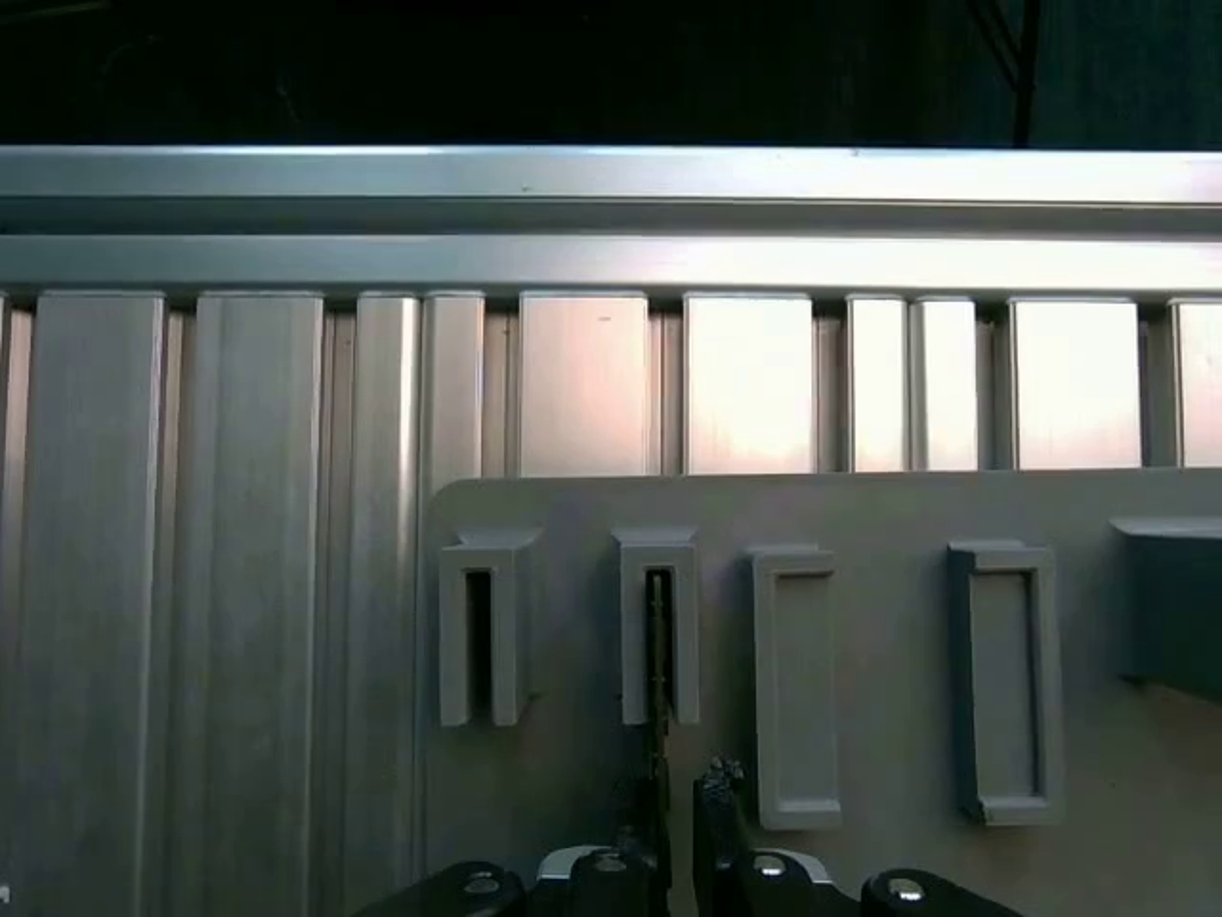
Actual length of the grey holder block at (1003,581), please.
Approx. 61 mm.
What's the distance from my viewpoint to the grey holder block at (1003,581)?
Approx. 165 mm.
